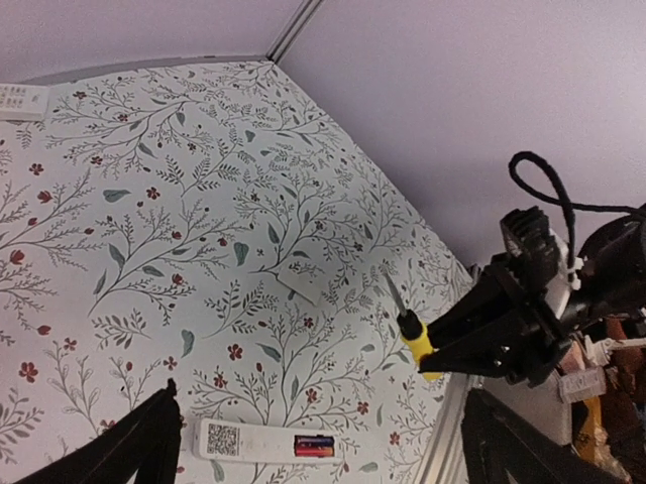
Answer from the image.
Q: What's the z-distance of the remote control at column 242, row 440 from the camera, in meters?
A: Its depth is about 0.255 m.
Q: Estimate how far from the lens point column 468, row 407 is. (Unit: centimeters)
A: Roughly 9.0 cm.
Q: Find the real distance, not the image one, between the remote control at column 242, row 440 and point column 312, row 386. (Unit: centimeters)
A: It comes to 11.3 cm.
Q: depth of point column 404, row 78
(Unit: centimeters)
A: About 68.8 cm from the camera.
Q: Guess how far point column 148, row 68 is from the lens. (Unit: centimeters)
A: About 47.3 cm from the camera.
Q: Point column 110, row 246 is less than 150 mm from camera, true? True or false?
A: false
